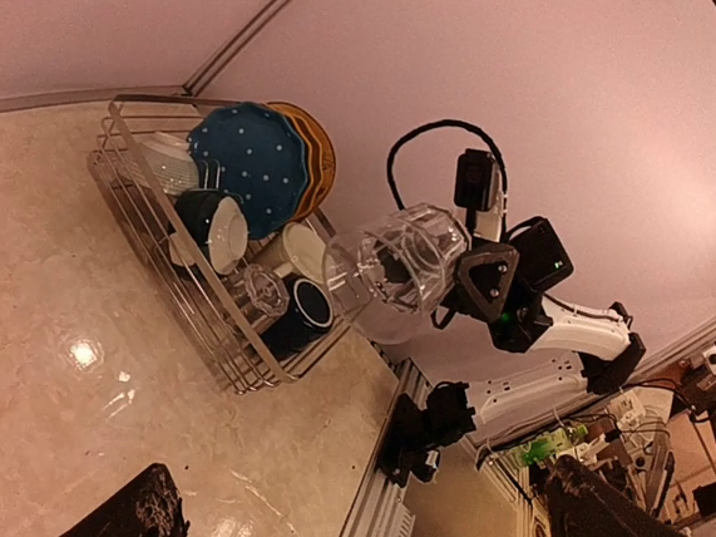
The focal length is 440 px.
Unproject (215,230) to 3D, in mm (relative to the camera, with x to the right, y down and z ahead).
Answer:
(-157, -42, 470)

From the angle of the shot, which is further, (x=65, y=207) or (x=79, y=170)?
(x=79, y=170)

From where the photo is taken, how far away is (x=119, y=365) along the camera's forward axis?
40.9cm

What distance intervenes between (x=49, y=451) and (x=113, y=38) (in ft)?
1.796

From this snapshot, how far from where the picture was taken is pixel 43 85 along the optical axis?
0.482m

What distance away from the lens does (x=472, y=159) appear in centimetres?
37.8

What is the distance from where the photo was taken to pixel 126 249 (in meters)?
0.494

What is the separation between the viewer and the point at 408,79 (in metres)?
0.740

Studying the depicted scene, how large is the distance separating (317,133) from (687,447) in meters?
4.197

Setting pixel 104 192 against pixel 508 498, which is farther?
pixel 508 498

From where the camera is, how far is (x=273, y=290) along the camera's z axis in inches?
19.75

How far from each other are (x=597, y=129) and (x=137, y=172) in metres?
0.717

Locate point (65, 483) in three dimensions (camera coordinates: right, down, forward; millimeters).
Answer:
(-254, 187, 295)

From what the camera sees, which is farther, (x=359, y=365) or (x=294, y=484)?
(x=359, y=365)

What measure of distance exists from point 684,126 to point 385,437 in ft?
2.514

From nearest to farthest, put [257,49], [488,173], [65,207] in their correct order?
[488,173] < [65,207] < [257,49]

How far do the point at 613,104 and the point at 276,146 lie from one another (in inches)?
22.52

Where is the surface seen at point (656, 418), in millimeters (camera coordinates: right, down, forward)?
(719, 360, 857)

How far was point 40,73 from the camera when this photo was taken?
17.98 inches

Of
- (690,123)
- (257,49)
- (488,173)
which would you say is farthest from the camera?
(257,49)

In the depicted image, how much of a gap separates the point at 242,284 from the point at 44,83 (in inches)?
16.66

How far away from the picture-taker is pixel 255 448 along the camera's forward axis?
49.2cm

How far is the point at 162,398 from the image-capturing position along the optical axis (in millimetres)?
431
